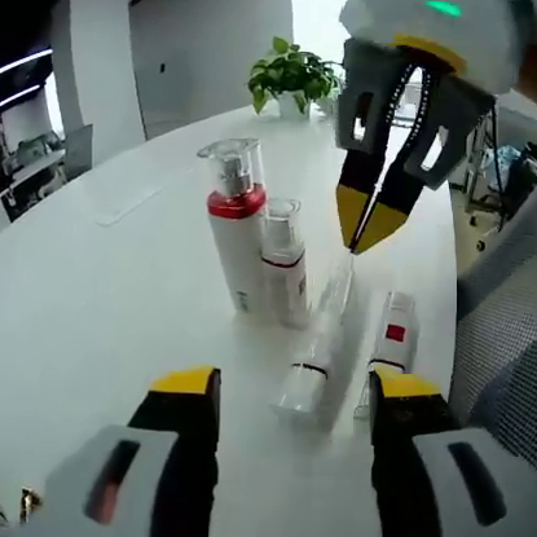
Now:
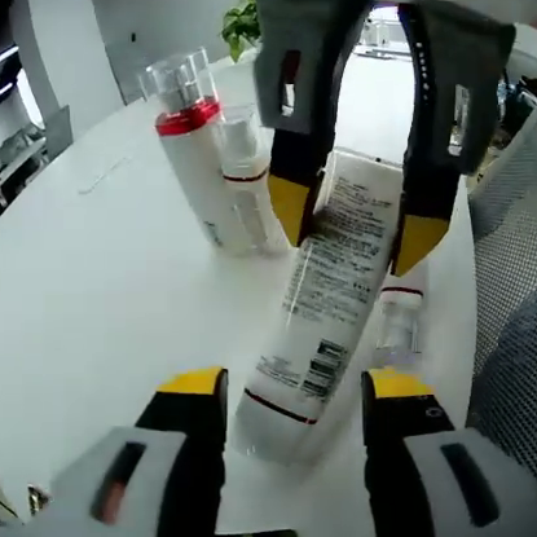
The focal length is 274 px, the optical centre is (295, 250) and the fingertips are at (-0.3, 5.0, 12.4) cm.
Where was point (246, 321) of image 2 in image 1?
[263, 378]
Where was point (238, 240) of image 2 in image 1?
[264, 310]
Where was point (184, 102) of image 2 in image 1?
[237, 190]
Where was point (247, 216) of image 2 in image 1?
[276, 293]
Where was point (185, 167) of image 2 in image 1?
[229, 244]
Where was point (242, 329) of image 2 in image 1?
[259, 384]
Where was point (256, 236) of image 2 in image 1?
[281, 309]
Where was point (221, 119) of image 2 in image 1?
[266, 214]
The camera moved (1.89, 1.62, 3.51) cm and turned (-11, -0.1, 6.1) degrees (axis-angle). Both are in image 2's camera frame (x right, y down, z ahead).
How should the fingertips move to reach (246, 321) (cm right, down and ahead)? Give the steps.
Same point in image 1: (263, 378)
Lens distortion: noticeable, but triangulation still works here
Without the rotation = (263, 378) rotated by (11, 0.1, -6.1) degrees = (276, 321)
Disparity in x = 276 − 246 = 30 px
Pixels from centre = 276 − 295 = -19 px
Depth = (focal length × move right − pixels from centre × move ahead) ÷ disparity = (274 × 1.89 − (-19) × 3.51) ÷ 30 = (517.86 − (-66.69)) ÷ 30 = 584.55 ÷ 30 = 19.5 cm
Right of the camera ≈ -3.6 cm
Down from the camera ≈ 5.2 cm
Offset = (right, down, depth) − fingertips = (-3.6, 5.2, 19.5) − (-0.3, 5.0, 12.4) = (-3.3, 0.2, 7.1) cm
Would closing now pinch that exact spot? no
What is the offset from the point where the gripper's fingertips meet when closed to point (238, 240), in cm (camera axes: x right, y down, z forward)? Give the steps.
Same point in image 1: (264, 310)
Lens distortion: small
Without the rotation = (264, 310) rotated by (11, 0.1, -6.1) degrees = (269, 259)
Disparity in x = 269 − 238 = 31 px
Pixels from centre = 269 − 295 = -26 px
Depth = (focal length × move right − pixels from centre × move ahead) ÷ disparity = (274 × 1.89 − (-26) × 3.51) ÷ 31 = (517.86 − (-91.26)) ÷ 31 = 609.12 ÷ 31 = 19.6 cm
Right of the camera = (x − centre x) × depth ÷ focal length = (238 − 295) × 19.6 ÷ 274 = -4.1 cm
Down from the camera = (y − centre y) × depth ÷ focal length = (240 − 250) × 19.6 ÷ 274 = -0.7 cm
Offset = (right, down, depth) − fingertips = (-4.1, -0.7, 19.6) − (-0.3, 5.0, 12.4) = (-3.8, -5.7, 7.2) cm
Would closing now pinch that exact spot? no
